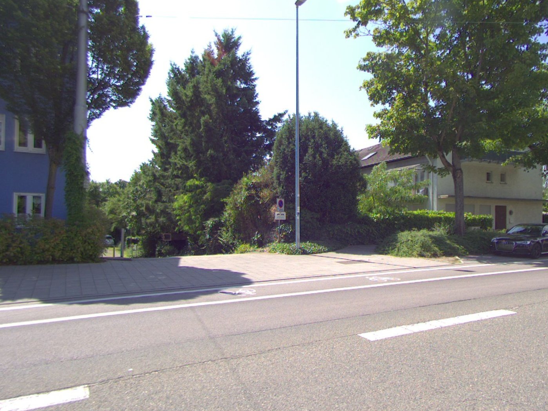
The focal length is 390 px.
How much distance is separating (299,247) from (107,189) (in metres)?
54.5

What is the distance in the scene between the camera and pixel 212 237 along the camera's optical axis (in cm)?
2579

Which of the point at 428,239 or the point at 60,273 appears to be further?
the point at 428,239

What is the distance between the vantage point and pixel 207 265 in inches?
472

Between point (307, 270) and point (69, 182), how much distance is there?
25.2 ft

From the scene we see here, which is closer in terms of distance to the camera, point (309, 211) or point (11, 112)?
point (11, 112)

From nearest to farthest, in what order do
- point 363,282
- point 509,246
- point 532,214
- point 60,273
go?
1. point 363,282
2. point 60,273
3. point 509,246
4. point 532,214

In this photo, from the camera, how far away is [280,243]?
16.6 m

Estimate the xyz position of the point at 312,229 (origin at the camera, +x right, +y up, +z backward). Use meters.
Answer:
(1.87, -1.11, -18.60)

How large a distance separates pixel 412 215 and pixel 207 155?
568 inches

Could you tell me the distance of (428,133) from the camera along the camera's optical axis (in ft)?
64.9

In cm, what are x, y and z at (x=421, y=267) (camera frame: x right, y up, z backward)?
(463, -185, -1180)

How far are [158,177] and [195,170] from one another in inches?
299

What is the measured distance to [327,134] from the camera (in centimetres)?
1876

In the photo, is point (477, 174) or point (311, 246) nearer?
point (311, 246)

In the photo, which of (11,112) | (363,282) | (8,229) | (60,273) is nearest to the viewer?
(363,282)

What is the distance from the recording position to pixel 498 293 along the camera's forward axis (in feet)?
23.1

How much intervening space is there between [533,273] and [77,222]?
13.1 metres

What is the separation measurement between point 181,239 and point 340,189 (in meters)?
27.1

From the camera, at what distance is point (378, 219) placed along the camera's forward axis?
20.9 m

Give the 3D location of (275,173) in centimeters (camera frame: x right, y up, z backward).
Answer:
(9, 151, -1888)

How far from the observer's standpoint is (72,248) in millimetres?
11870

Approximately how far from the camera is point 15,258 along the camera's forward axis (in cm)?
1132
